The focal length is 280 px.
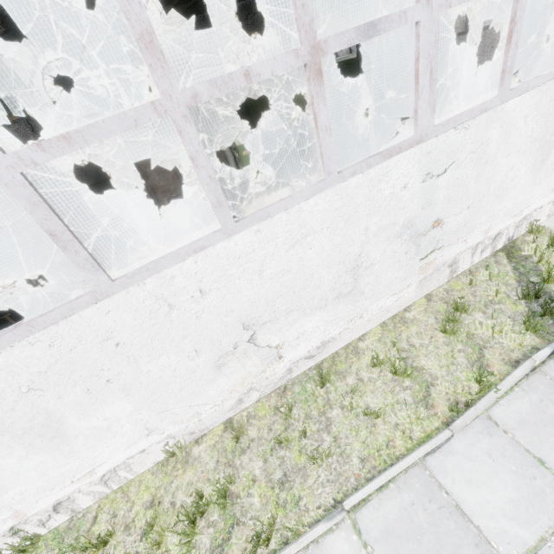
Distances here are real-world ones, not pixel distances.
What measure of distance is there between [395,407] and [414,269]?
6.99 feet

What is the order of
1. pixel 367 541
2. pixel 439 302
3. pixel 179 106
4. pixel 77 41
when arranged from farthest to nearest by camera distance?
pixel 77 41 → pixel 439 302 → pixel 367 541 → pixel 179 106

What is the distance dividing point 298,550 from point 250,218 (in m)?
3.45

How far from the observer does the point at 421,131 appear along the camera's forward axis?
3.32 m

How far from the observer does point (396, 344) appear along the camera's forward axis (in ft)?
14.6

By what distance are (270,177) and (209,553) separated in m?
11.7

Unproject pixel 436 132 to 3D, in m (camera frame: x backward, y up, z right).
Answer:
(-3.43, 1.80, 1.98)

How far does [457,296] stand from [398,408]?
2011 millimetres

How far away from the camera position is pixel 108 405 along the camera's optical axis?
322 centimetres

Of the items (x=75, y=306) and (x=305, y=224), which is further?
(x=305, y=224)

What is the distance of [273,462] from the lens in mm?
3629

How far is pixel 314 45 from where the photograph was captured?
241cm

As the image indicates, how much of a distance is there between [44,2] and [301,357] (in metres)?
12.0

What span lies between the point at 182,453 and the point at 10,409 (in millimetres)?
2213

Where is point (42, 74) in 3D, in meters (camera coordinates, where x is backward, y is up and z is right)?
(-14.16, 10.33, -11.97)

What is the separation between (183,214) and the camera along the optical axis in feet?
29.4

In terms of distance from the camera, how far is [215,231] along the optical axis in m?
2.85

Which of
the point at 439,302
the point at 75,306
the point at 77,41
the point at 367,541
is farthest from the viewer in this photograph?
the point at 77,41

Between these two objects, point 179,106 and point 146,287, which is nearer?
point 179,106

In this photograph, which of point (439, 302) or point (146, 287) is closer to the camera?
point (146, 287)

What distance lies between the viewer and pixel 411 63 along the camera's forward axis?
298 centimetres

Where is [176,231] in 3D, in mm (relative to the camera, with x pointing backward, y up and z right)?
(-9125, 1497, -3322)

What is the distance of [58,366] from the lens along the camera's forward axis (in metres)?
2.75
